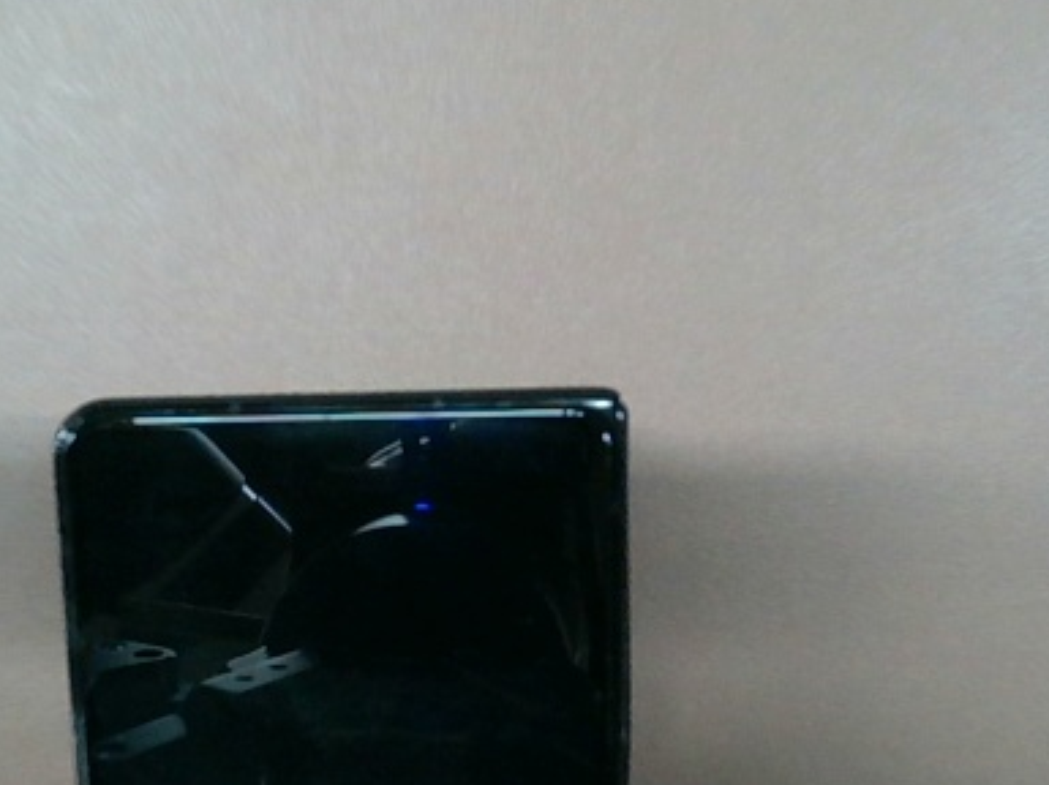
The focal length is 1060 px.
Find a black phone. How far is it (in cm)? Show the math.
Position in the image: (350, 603)
Endpoints: (80, 752), (625, 752)
Size in the image = 625 − 80 = 545 px
True size ≈ 6.7 cm
Distance = focal length × true size ÷ size in the image = 1060 × 6.7 ÷ 545 = 13.0 cm
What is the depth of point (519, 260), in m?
0.169
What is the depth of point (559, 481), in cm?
12.1
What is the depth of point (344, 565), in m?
0.124
